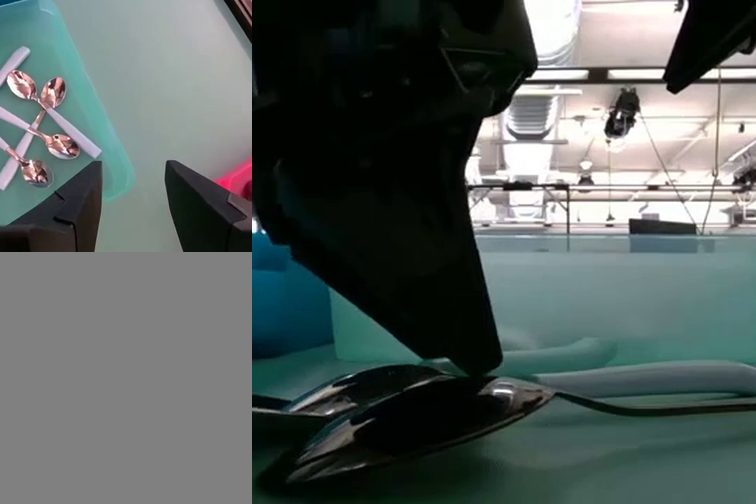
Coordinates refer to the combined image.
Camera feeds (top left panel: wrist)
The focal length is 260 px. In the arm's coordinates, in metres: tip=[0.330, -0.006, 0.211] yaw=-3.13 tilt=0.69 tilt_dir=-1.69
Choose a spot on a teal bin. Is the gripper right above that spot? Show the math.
Teal bin: at (102, 140)
Spot straight below the gripper: (105, 202)
Offset right in the picture ≈ -0.004 m
Offset up in the picture ≈ 0.078 m
Picture right, in the arm's axes = (cos(yaw), sin(yaw)) = (cos(-3.13), sin(-3.13)) = (-1.000, -0.012)
Picture up, in the arm's axes = (-sin(yaw), cos(yaw)) = (0.012, -1.000)
Move = offset right * picture right + offset up * picture up = -0.004 * (-1.000, -0.012) + 0.078 * (0.012, -1.000) = (0.005, -0.078) m
New position = tip + move = (0.330, -0.006) + (0.005, -0.078) = (0.335, -0.084) m
Length of the move = sqrt(0.005^2 + (-0.078)^2) = 0.078 m
Lined up (within 0.02 m)? 0.078 >= 0.02, so no
